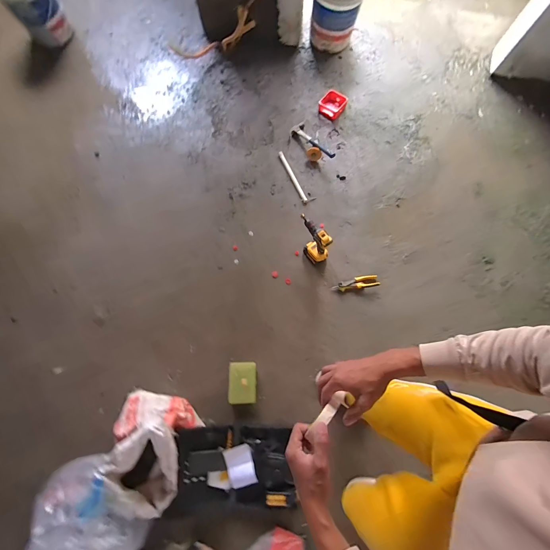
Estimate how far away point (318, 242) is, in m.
1.267
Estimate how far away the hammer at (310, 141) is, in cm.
155.6
